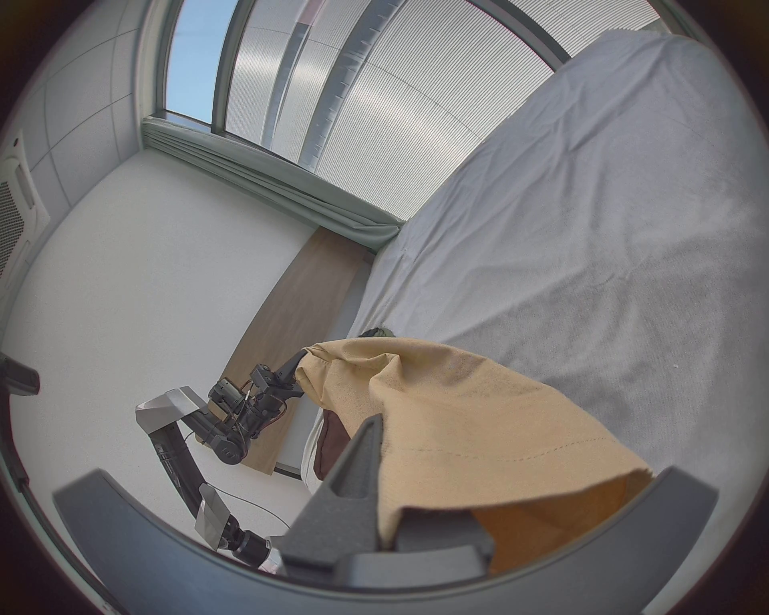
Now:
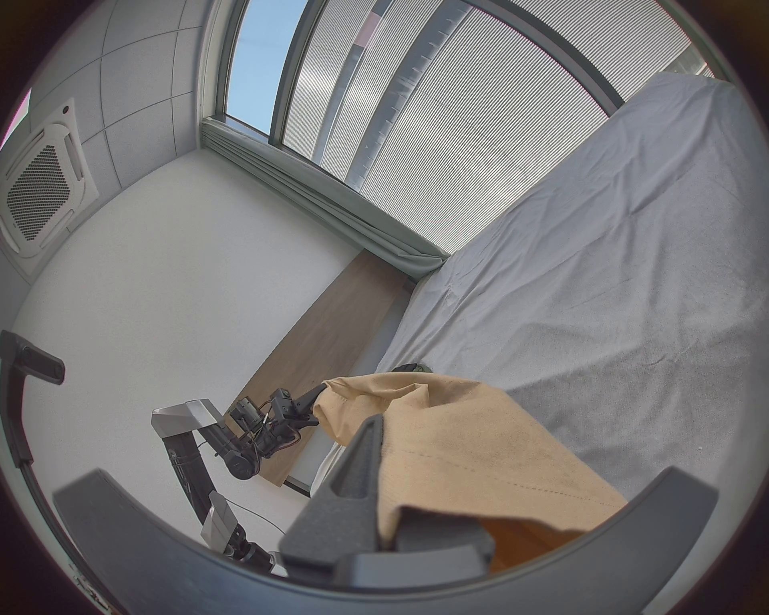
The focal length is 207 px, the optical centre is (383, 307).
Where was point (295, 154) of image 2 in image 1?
[241, 140]
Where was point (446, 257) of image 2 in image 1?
[402, 224]
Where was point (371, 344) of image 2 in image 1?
[338, 319]
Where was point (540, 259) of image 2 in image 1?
[485, 208]
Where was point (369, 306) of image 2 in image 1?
[331, 282]
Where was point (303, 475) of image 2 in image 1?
[291, 459]
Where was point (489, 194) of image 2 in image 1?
[438, 157]
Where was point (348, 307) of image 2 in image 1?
[309, 286]
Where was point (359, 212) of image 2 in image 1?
[309, 188]
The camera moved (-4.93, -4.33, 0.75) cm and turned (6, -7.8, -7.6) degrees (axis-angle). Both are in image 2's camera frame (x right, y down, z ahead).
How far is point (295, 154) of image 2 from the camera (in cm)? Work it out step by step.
In image 1: (241, 140)
Lens distortion: too large to triangulate
Depth ≈ 129.3 cm
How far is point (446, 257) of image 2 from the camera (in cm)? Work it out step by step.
In image 1: (402, 224)
Lens distortion: small
Without the rotation = (402, 224) rotated by (-6, 7.8, 7.6) degrees = (439, 251)
Shift in x = 439 - 446 = -7 px, too small to triangulate
Depth ≈ 131.5 cm
